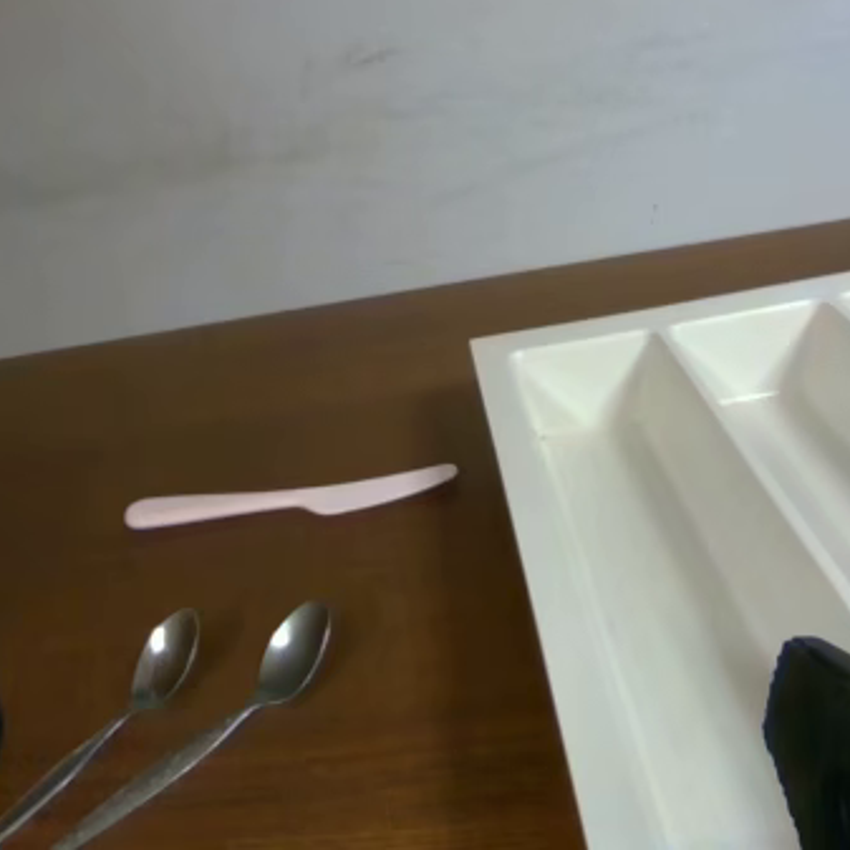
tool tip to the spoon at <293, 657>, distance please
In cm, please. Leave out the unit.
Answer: 23.1
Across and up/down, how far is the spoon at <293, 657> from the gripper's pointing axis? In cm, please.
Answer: 3.6 to the left / 15.5 down
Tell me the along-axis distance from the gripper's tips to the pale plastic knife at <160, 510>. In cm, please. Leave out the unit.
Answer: 29.2
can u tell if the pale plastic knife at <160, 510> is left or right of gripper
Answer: left
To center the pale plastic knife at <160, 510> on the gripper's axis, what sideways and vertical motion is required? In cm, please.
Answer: 12.1 to the left / 17.2 down
